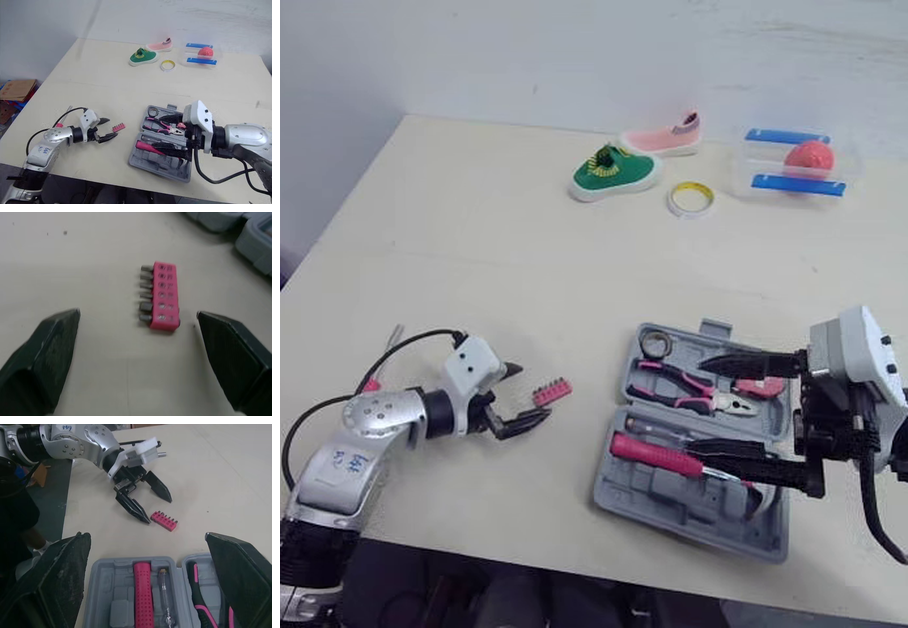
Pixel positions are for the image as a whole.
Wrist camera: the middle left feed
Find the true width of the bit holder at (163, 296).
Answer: 2.7 cm
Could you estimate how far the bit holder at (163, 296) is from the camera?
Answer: 11.7 cm
